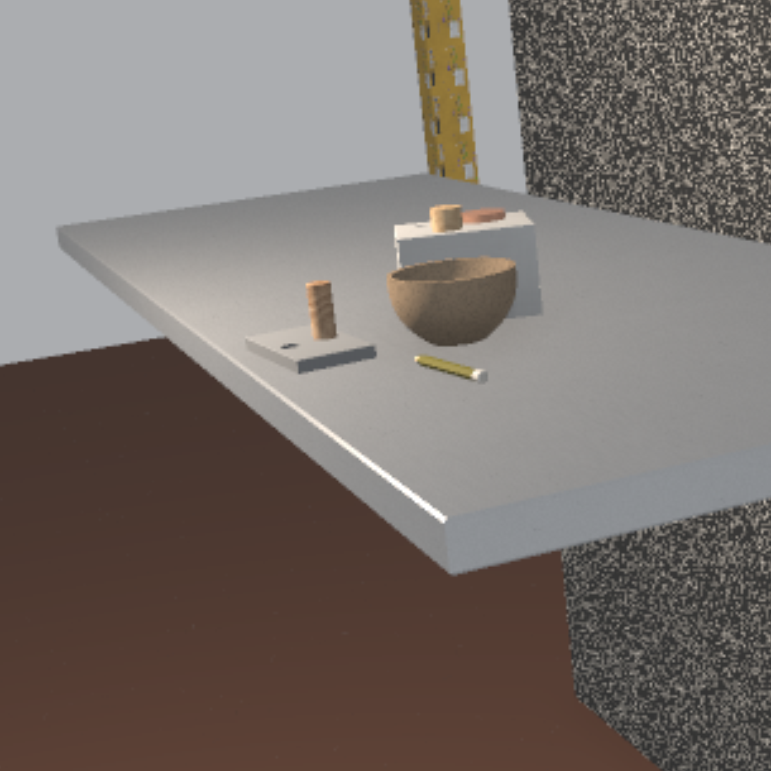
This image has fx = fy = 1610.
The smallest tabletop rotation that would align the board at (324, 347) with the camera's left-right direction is 66°.
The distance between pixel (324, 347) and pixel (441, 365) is 4.4 inches.
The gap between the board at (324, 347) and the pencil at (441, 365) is 1.7 inches.
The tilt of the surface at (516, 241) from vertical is 1°.
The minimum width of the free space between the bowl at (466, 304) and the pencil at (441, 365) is 1.3 inches.
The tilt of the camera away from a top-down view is 76°.
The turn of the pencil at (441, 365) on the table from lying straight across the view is 61°.
